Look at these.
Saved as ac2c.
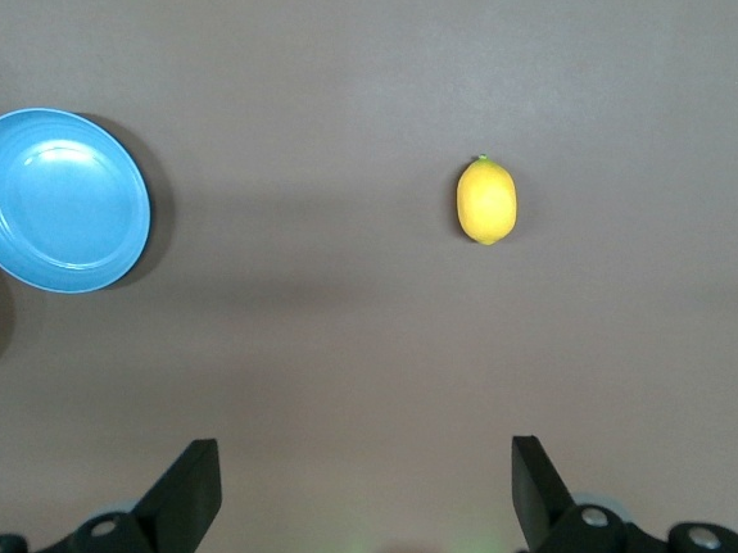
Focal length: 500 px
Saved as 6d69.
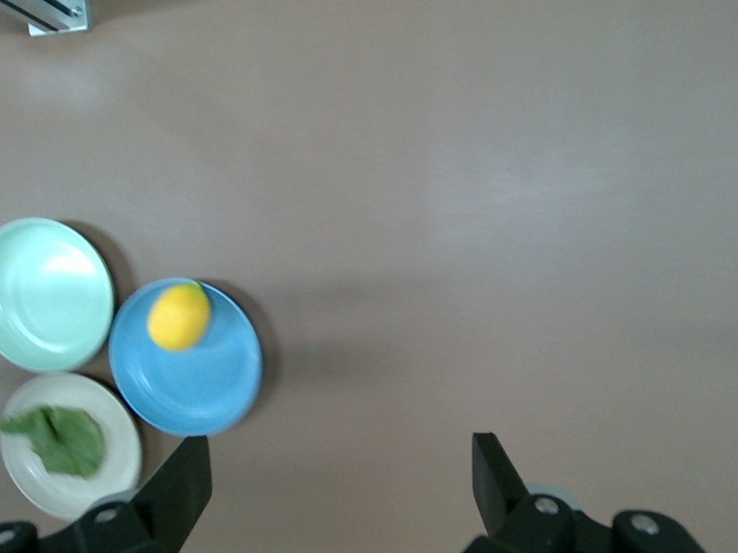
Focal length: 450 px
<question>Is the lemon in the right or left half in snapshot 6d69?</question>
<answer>Left.</answer>
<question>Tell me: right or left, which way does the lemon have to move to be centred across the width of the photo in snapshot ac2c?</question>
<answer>Left.</answer>
